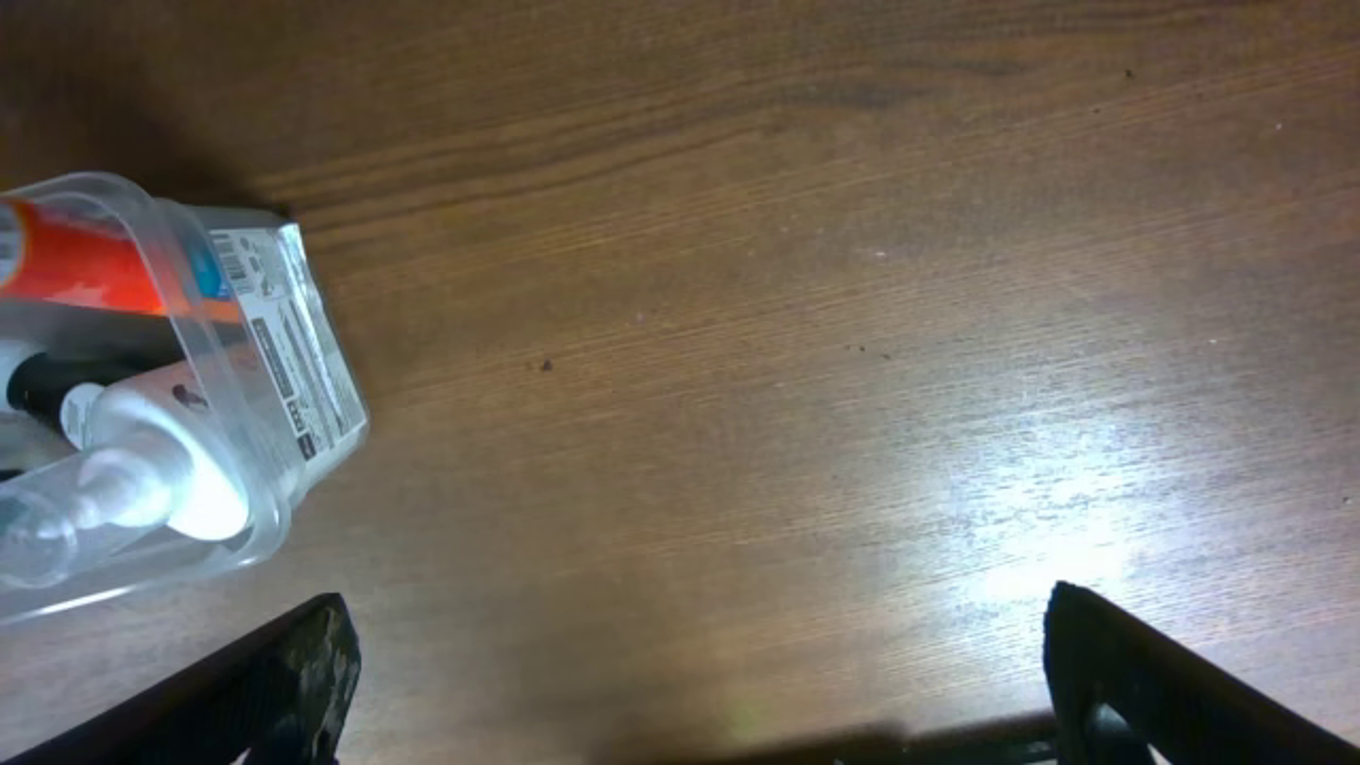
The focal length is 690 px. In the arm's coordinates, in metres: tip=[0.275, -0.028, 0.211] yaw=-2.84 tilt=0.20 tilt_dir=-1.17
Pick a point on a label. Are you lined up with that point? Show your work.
Label: pixel (294, 343)
Spot straight below the gripper: (686, 344)
Gap right in the picture ≈ -0.153 m
Gap up in the picture ≈ 0.008 m
Picture right, in the arm's axes = (cos(yaw), sin(yaw)) = (cos(-2.84), sin(-2.84)) = (-0.955, -0.297)
Picture up, in the arm's axes = (-sin(yaw), cos(yaw)) = (0.297, -0.955)
Move = gap right × picture right + gap up × picture up = -0.153 × (-0.955, -0.297) + 0.008 × (0.297, -0.955) = (0.148, 0.038) m
Goal = tip + move = (0.275, -0.028) + (0.148, 0.038) = (0.423, 0.010) m
Length of the move = √(0.148² + 0.038²) = 0.153 m
Lined up (within 0.02 m)? 0.153 ≥ 0.02, so no
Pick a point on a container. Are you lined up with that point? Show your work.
Container: pixel (243, 336)
Spot straight below the gripper: (686, 344)
Gap right in the picture ≈ -0.152 m
Gap up in the picture ≈ 0.016 m
Picture right, in the arm's axes = (cos(yaw), sin(yaw)) = (cos(-2.84), sin(-2.84)) = (-0.955, -0.297)
Picture up, in the arm's axes = (-sin(yaw), cos(yaw)) = (0.297, -0.955)
Move = gap right × picture right + gap up × picture up = -0.152 × (-0.955, -0.297) + 0.016 × (0.297, -0.955) = (0.150, 0.030) m
Goal = tip + move = (0.275, -0.028) + (0.150, 0.030) = (0.425, 0.002) m
Length of the move = √(0.150² + 0.030²) = 0.153 m
Lined up (within 0.02 m)? 0.153 ≥ 0.02, so no
